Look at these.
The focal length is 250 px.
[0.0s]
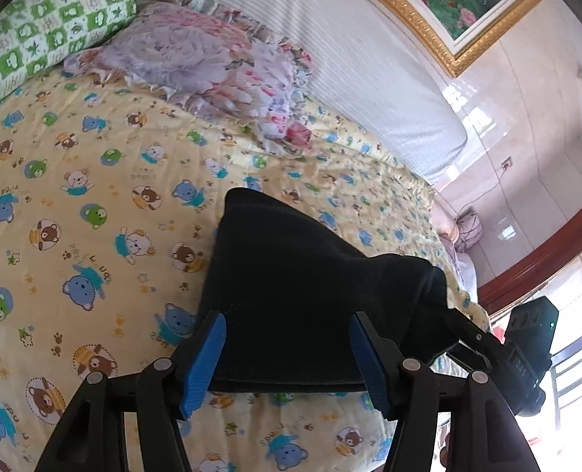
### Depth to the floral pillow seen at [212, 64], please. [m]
0.314

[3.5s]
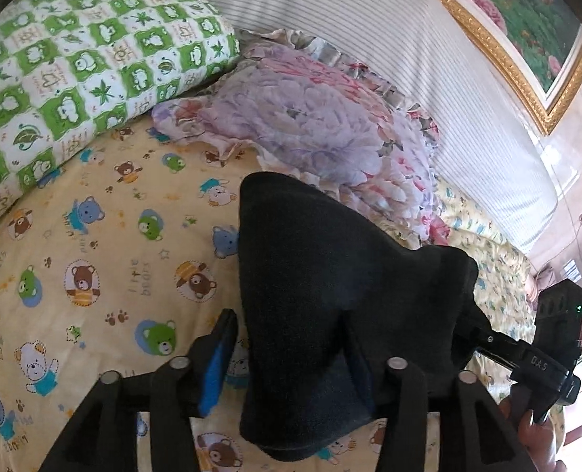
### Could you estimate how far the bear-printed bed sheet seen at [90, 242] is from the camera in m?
0.138

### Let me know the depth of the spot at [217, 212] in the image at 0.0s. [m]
0.255

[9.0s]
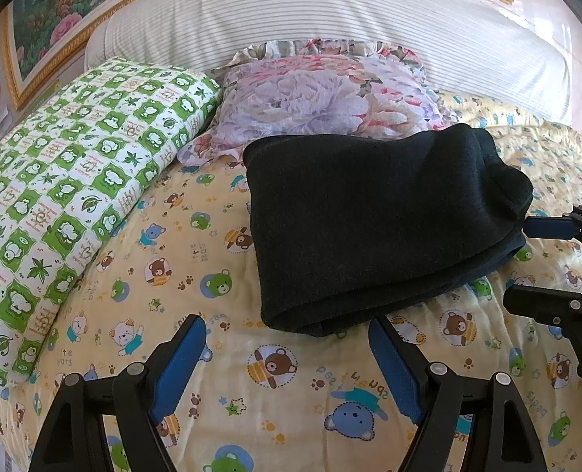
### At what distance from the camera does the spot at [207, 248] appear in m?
0.219

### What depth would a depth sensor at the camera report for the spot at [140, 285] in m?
0.195

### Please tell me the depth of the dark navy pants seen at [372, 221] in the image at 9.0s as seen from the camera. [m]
0.134

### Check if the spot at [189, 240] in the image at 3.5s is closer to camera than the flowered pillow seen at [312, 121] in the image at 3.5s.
Yep

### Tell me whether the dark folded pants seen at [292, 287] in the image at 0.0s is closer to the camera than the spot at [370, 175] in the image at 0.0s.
Yep

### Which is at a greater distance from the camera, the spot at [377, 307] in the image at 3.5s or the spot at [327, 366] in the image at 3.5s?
spot at [377, 307] in the image at 3.5s

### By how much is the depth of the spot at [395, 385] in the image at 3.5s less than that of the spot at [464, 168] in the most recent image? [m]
0.087

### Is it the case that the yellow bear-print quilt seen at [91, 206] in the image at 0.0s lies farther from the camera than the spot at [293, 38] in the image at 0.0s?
Nope

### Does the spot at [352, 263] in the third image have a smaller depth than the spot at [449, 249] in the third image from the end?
Yep

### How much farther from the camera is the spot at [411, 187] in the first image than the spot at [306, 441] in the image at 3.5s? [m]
0.644

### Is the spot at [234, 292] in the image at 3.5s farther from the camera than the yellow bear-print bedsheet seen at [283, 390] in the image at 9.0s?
Yep

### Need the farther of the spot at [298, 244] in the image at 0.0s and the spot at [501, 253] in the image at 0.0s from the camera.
spot at [501, 253] in the image at 0.0s

